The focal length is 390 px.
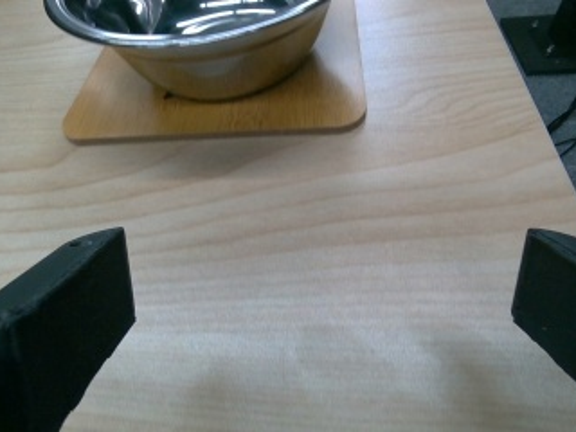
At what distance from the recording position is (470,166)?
15.0 centimetres

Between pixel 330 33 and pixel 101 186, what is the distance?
13.5 cm

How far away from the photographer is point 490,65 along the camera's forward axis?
182mm

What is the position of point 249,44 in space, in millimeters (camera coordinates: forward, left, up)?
(139, 14, 61)

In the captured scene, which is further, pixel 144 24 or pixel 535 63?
pixel 535 63

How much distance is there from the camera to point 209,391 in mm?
112

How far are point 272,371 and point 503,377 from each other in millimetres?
64

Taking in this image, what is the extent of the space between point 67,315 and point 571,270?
0.091 m

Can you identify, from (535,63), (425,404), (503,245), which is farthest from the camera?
(535,63)

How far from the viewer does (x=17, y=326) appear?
56 millimetres

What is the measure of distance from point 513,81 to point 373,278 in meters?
0.119

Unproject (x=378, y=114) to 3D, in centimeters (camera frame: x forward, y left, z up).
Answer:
(17.0, -4.0, 4.4)

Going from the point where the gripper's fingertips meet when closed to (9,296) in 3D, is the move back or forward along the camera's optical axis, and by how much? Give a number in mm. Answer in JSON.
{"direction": "back", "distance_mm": 51}

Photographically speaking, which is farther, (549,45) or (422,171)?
(549,45)

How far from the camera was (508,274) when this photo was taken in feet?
0.406

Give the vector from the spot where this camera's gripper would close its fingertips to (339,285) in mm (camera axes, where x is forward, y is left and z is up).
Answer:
(15, -8, -14)

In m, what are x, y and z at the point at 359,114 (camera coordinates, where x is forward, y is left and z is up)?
(0.166, -0.030, 0.043)

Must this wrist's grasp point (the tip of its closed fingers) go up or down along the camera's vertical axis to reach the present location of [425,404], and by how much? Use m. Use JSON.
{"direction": "down", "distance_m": 0.042}

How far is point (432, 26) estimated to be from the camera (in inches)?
8.07

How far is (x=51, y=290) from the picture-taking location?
0.207ft

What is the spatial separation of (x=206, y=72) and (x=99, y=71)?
0.086 m

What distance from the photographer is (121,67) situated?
20.3 centimetres

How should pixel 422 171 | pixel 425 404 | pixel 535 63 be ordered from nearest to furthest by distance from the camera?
1. pixel 425 404
2. pixel 422 171
3. pixel 535 63

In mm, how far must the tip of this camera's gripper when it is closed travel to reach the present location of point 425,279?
39

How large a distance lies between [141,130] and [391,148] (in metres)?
0.109

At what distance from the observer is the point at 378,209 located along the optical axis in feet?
0.466
